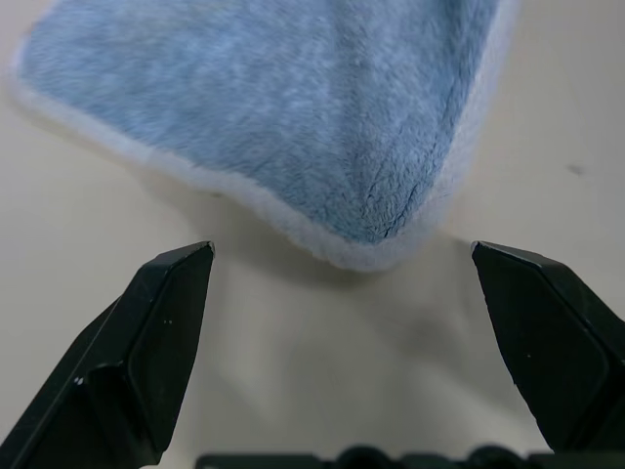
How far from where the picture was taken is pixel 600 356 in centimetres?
6.0

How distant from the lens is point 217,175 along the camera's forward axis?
0.438 feet

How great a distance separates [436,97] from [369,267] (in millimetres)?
58

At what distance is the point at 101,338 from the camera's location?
0.206 feet

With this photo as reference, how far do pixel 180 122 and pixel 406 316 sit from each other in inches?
4.21

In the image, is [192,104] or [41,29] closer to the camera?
[192,104]

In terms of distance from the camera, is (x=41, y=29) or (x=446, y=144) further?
(x=41, y=29)

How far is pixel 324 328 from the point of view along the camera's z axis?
113mm

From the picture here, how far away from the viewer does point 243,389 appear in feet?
0.369

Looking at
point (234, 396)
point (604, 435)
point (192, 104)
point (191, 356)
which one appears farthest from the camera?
point (192, 104)

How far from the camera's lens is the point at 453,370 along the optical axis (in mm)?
105

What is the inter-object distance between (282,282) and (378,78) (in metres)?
0.074

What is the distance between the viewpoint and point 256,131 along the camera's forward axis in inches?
5.24

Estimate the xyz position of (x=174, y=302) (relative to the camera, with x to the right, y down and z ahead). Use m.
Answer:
(-0.026, 0.013, 0.075)

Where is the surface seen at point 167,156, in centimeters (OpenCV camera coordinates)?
(-5.3, -2.9, 14.3)

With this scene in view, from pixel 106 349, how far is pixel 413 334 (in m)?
0.079

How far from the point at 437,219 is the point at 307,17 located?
0.092 m

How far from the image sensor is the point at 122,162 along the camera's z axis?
0.489ft

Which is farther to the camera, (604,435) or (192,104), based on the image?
(192,104)

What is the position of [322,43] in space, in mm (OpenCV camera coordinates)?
(4, -69, 138)

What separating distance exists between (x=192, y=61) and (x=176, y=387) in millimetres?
127

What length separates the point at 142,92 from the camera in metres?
0.155

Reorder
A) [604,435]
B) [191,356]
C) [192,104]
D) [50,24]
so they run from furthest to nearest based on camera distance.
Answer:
[50,24] → [192,104] → [191,356] → [604,435]
